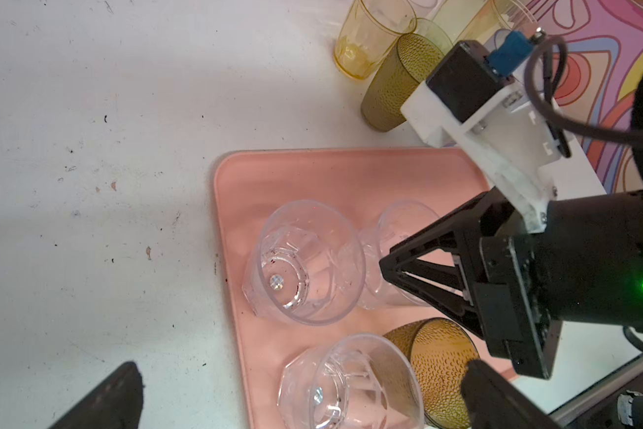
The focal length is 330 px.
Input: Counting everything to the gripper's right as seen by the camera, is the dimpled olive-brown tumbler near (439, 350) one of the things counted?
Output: yes
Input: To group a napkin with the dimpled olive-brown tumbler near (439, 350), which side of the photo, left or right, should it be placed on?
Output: right
